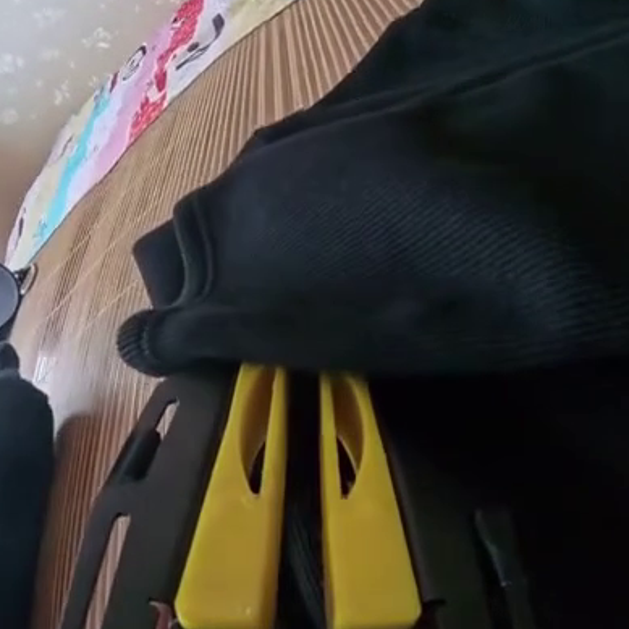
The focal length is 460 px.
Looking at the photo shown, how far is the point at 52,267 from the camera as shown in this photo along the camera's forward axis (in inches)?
24.15

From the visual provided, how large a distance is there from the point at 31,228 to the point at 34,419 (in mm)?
861

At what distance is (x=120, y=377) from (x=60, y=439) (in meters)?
0.09

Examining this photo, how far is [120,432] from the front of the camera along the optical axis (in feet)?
0.88

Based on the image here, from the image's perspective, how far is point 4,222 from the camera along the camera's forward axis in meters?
1.61

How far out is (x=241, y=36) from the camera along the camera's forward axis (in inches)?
22.63

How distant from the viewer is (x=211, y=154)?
15.61 inches

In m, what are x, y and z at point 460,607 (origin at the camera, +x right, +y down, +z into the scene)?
(0.023, 0.045, 0.059)

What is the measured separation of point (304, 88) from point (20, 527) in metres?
0.40

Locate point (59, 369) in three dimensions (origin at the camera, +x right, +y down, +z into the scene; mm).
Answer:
(-244, 49, 393)

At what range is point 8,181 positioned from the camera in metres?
1.58

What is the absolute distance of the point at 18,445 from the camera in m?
0.28

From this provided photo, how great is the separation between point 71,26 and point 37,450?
1.50 m

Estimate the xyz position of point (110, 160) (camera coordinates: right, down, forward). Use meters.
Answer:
(-0.346, -0.266, 0.713)

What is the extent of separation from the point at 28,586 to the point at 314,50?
49.2 cm

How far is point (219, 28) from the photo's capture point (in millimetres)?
690

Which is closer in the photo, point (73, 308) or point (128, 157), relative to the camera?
point (73, 308)

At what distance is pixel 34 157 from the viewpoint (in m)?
1.54

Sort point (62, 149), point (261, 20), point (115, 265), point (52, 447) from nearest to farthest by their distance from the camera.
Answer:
1. point (52, 447)
2. point (115, 265)
3. point (261, 20)
4. point (62, 149)

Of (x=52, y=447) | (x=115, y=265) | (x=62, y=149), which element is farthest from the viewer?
(x=62, y=149)

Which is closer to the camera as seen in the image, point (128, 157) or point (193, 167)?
point (193, 167)

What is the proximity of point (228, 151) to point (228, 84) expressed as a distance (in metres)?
0.16
